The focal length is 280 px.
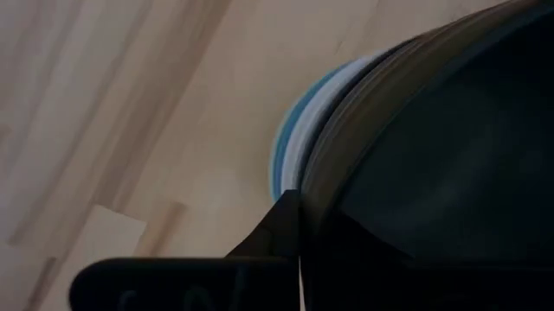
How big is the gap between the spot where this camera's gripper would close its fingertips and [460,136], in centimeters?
8.2

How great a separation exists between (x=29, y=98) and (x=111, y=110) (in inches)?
2.04

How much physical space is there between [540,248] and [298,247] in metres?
0.147

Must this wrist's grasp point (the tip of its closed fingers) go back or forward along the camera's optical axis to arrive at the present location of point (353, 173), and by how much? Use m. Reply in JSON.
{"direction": "back", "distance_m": 0.039}

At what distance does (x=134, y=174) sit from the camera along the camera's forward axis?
22.3 centimetres

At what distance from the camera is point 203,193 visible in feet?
0.787

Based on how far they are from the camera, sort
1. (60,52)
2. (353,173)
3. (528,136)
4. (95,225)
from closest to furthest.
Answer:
1. (353,173)
2. (528,136)
3. (60,52)
4. (95,225)

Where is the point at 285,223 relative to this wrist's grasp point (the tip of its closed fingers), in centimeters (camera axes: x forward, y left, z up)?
(-3.4, 0.8, 0.1)

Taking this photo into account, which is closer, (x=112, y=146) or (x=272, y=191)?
(x=112, y=146)

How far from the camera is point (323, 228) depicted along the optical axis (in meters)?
0.074

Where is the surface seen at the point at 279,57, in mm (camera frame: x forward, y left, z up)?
(240, 0, 87)

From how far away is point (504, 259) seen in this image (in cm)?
13.9

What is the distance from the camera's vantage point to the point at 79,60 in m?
0.201

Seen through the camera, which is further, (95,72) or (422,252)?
(95,72)

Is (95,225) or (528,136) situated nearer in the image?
(528,136)

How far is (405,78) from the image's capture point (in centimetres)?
7.4

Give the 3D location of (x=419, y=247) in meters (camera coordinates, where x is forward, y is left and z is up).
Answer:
(0.138, -0.070, -0.044)

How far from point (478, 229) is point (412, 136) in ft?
0.200

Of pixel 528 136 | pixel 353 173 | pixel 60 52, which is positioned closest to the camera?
pixel 353 173

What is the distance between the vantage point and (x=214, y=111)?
23.2 centimetres

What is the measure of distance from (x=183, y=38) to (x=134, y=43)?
0.036 metres

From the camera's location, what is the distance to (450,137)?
0.422 ft

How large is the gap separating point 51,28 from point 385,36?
271 mm

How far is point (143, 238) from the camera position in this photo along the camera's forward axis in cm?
23.2

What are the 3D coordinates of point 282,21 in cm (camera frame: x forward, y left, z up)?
(23.7, -0.3, 11.7)

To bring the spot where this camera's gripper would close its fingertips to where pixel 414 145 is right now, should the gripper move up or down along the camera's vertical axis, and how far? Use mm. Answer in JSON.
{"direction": "up", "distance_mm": 25}

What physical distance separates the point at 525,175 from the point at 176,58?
233 millimetres
